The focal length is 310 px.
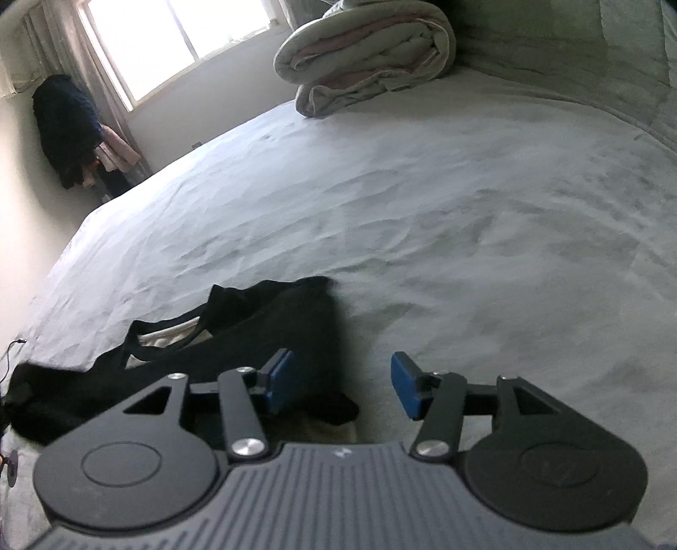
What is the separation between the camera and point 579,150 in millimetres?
284

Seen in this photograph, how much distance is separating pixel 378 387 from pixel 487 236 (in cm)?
16.7

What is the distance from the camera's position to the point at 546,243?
0.23 meters

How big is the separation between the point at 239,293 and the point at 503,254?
258 mm

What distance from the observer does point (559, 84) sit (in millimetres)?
388

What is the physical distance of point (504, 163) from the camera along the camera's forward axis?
32.6 cm

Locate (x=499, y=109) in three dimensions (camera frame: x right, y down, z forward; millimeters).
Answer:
(270, -292, 427)

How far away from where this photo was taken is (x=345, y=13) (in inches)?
24.06

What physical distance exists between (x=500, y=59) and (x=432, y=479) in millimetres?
842

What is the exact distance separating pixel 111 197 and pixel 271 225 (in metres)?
2.52

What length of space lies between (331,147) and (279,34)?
6.455 feet

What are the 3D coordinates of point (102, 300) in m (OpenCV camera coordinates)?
(-0.481, 0.038, 0.504)

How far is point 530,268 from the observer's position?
0.22 m

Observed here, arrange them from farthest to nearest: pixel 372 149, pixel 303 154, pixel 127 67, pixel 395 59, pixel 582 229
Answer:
pixel 127 67 → pixel 395 59 → pixel 303 154 → pixel 372 149 → pixel 582 229

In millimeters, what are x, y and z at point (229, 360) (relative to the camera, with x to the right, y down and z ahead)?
(-82, 58, 218)

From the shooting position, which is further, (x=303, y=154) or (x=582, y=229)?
(x=303, y=154)

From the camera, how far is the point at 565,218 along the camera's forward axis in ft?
0.78

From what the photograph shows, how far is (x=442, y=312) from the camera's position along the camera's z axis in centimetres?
22.9

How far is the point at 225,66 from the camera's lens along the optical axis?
5.972ft

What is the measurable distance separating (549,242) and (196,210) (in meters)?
0.63

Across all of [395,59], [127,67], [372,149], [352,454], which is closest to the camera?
[352,454]

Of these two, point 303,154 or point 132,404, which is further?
point 303,154

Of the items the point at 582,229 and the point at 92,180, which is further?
the point at 92,180
